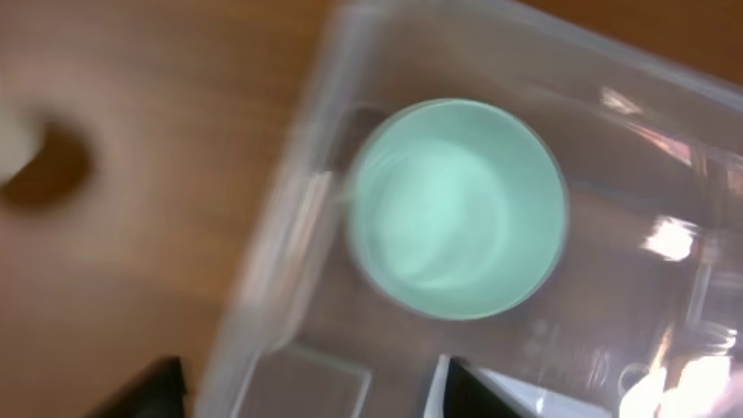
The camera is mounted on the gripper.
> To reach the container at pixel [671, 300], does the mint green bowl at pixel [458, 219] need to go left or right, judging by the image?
Right
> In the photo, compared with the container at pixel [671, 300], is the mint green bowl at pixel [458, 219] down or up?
Up
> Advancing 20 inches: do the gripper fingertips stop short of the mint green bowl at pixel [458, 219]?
No
